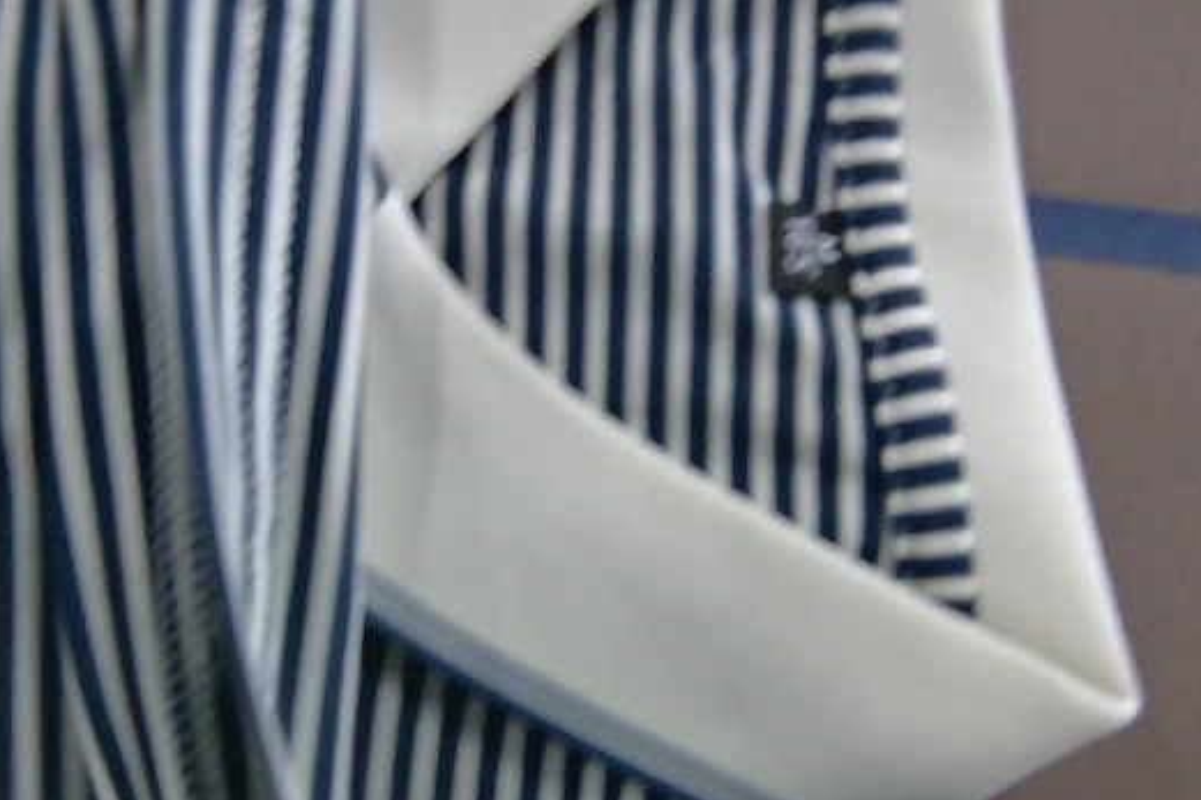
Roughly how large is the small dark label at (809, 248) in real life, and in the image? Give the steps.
Physical size ~ 1.3 cm
Opposite edges: (809, 210), (809, 293)
Size in the image = 293 - 210 = 83 px
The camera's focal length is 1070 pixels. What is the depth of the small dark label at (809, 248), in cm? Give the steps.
Distance = focal length * physical size / size in the image = 1070 * 1.3 / 83 = 16.8 cm
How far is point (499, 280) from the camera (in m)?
0.15
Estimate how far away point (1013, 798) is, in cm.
16.3
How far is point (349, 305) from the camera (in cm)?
14.6
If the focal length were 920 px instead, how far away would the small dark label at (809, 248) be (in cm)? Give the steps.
Distance = focal length * physical size / size in the image = 920 * 1.3 / 83 = 14.4 cm
